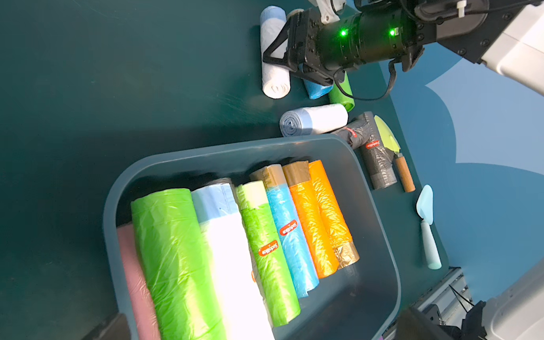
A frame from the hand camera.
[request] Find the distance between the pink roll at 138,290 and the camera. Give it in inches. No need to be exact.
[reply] 8
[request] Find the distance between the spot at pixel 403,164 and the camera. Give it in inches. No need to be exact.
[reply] 25
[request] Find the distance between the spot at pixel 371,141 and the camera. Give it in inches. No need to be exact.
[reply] 22
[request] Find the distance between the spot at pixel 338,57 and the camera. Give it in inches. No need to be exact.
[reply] 13
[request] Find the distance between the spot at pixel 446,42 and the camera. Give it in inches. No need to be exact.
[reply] 10
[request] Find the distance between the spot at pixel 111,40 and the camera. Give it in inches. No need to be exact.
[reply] 11
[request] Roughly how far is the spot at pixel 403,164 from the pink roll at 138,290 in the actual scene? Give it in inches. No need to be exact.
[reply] 24
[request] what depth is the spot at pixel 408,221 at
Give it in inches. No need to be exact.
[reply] 24
